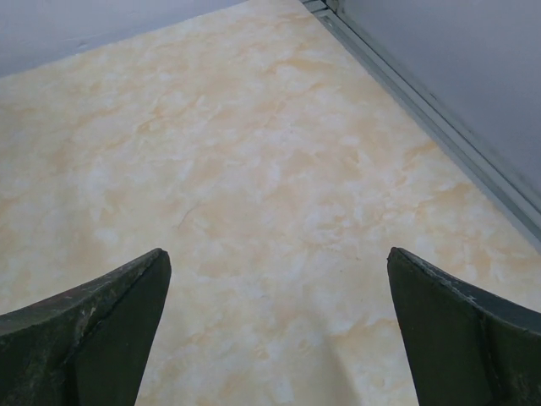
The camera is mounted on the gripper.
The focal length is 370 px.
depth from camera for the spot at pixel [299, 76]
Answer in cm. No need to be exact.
40

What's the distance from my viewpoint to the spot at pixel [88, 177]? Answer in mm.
350

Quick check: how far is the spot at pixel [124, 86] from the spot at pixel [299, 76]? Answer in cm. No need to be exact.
20

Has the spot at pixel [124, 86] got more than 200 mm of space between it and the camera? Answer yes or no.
yes

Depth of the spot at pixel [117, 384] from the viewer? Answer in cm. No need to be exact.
10

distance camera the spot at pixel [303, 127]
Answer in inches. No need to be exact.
14

